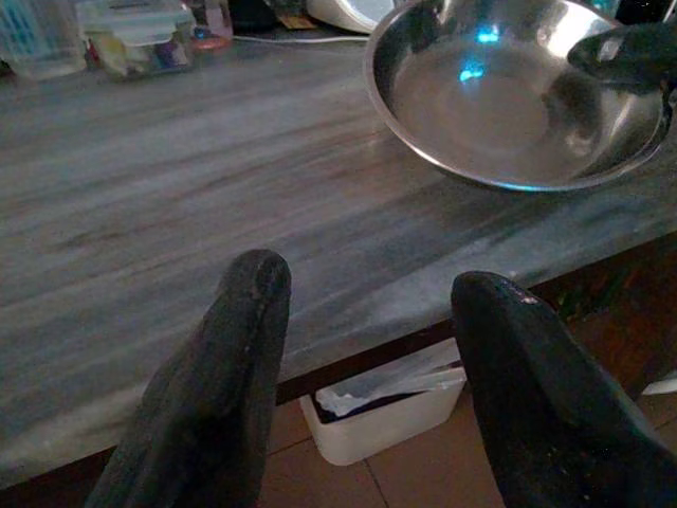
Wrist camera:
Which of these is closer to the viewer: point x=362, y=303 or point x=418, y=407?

point x=362, y=303

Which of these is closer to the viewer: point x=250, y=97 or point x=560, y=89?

point x=560, y=89

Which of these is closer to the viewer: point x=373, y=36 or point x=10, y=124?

point x=373, y=36

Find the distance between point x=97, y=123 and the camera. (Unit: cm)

34

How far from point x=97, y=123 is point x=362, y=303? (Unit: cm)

29

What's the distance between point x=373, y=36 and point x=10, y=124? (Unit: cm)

30

